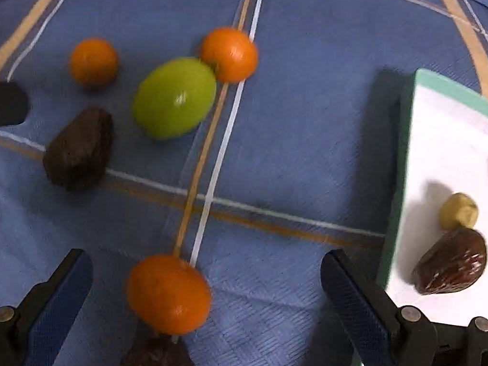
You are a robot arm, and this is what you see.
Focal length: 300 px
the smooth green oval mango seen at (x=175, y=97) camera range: 0.147 m.
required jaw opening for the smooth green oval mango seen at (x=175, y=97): 0.048 m.
